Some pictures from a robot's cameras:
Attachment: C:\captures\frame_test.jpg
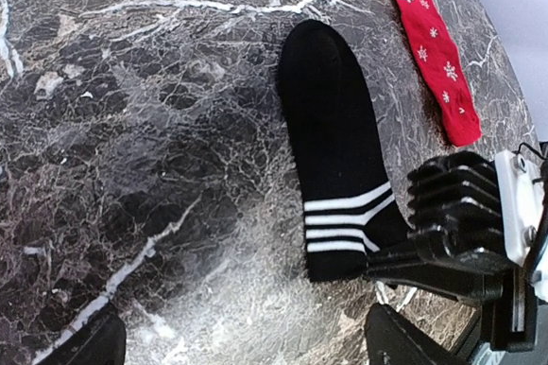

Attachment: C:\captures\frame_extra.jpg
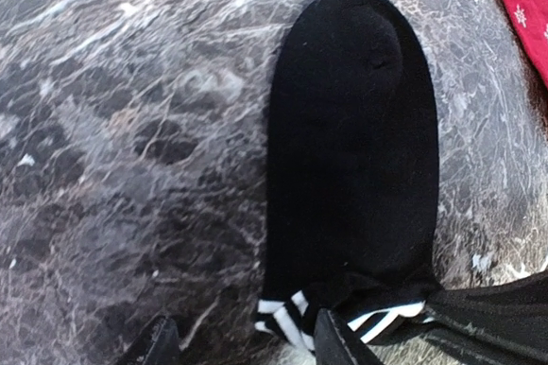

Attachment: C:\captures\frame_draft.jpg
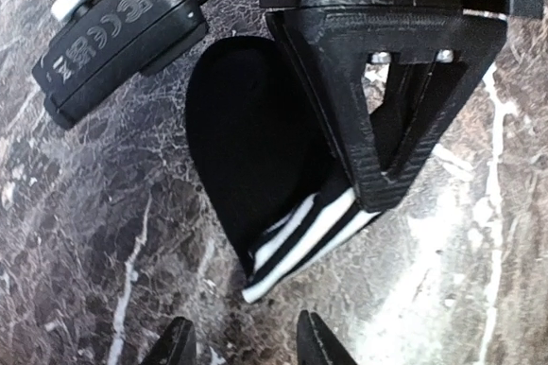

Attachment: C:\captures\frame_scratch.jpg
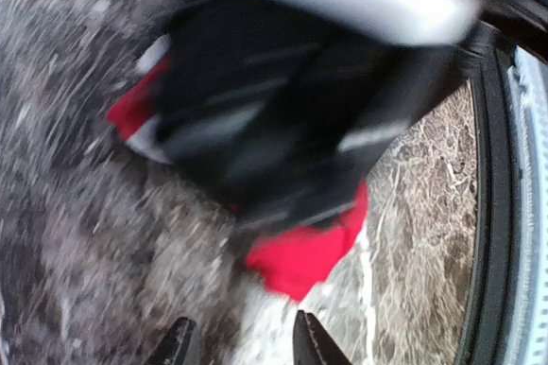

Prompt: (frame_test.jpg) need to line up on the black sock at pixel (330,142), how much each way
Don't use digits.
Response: Right: six centimetres, up: one centimetre.

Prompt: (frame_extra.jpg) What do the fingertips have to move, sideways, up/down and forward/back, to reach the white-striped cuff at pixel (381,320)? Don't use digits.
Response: Right: five centimetres, down: zero centimetres, forward: zero centimetres.

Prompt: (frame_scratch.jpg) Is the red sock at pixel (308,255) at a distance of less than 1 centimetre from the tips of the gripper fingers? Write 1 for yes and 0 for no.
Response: 0

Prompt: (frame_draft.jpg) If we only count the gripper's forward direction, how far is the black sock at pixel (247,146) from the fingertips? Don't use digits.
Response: Seven centimetres.

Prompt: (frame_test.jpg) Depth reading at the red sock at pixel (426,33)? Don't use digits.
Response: Twenty-seven centimetres.

